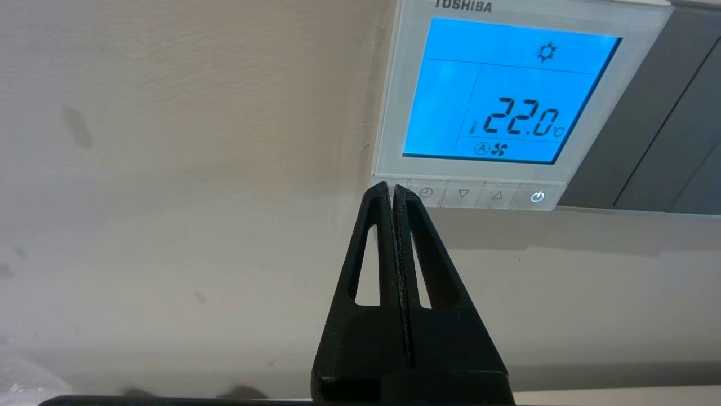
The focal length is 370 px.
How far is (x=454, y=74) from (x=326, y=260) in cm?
11.8

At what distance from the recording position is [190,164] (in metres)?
0.152

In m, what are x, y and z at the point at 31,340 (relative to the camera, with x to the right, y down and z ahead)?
(-0.208, 0.082, 0.228)

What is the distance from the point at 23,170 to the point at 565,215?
0.814 feet

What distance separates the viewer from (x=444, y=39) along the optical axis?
0.362 feet

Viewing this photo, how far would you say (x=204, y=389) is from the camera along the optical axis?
28.9 centimetres

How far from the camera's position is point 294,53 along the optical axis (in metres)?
0.125

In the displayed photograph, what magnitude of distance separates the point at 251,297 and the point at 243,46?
143mm

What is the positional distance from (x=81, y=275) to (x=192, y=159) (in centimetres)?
10.5

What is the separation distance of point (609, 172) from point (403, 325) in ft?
0.414

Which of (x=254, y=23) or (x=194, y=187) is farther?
(x=194, y=187)

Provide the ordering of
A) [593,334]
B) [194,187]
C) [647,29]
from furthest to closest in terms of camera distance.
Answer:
[593,334] > [194,187] > [647,29]

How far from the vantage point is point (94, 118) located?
0.136m

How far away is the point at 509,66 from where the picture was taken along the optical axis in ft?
0.387

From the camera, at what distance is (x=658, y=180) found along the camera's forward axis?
156mm

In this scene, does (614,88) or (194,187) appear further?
(194,187)

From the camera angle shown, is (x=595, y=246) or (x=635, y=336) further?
(x=635, y=336)

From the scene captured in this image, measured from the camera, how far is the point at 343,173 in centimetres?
16.0

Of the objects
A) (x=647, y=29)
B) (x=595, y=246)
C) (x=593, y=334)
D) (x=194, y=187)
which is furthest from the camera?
(x=593, y=334)

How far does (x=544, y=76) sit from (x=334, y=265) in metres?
0.134

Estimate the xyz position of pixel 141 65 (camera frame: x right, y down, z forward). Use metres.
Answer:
(-0.076, -0.050, 0.125)

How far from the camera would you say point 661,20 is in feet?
0.364

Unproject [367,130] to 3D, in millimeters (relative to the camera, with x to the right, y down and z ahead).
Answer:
(3, -31, 146)
